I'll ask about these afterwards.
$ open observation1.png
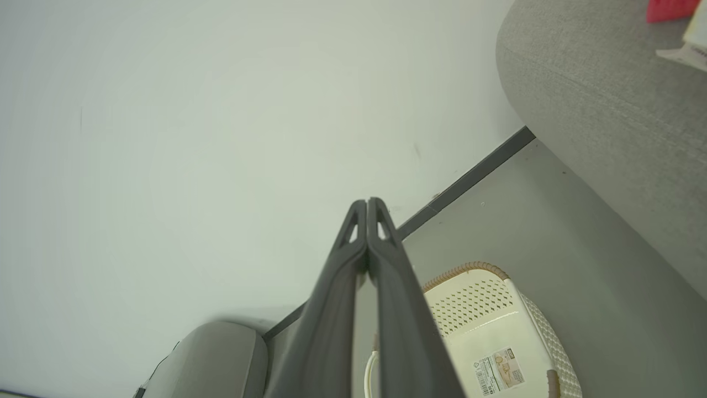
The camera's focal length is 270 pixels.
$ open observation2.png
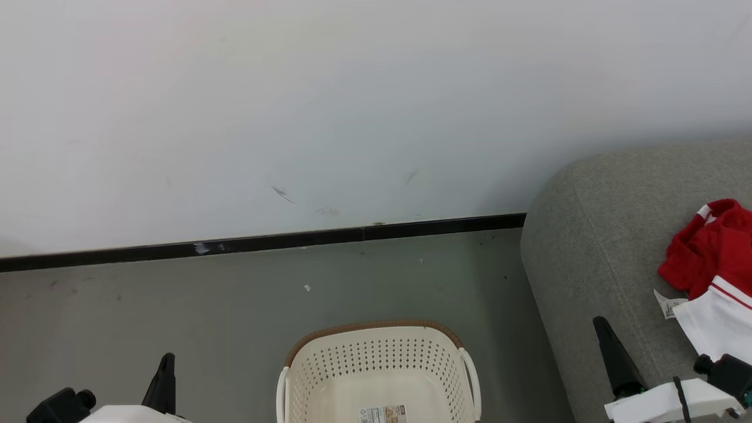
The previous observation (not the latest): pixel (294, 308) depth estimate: 74.5 cm
